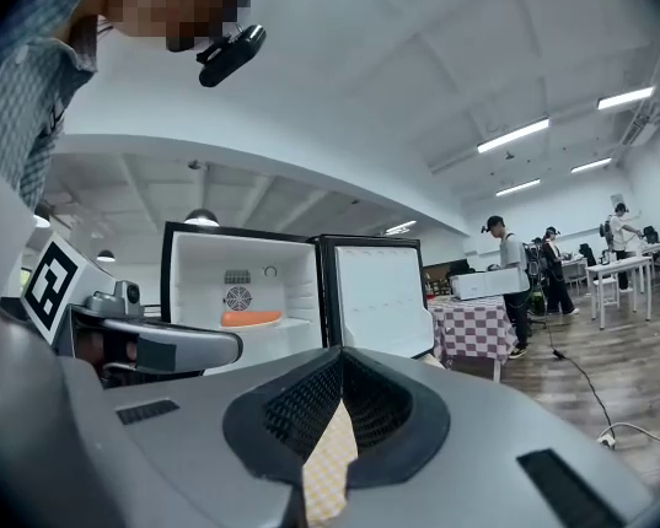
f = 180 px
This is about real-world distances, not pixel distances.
- direct distance point (369, 229)–point (499, 356): 451 cm
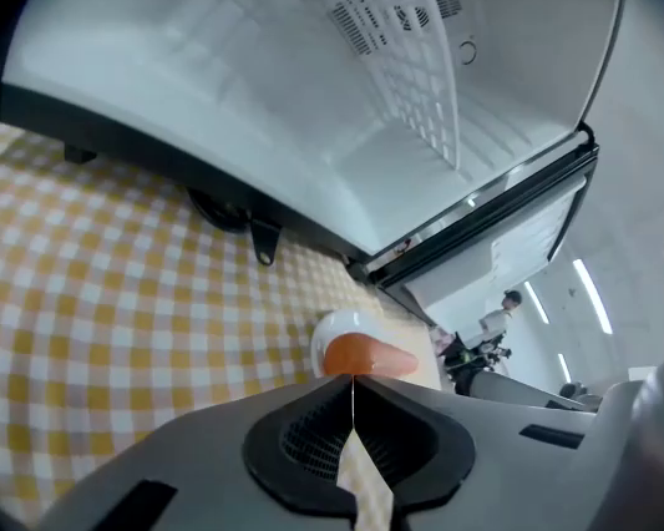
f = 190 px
- direct distance point (175, 304)–point (431, 208): 29 cm
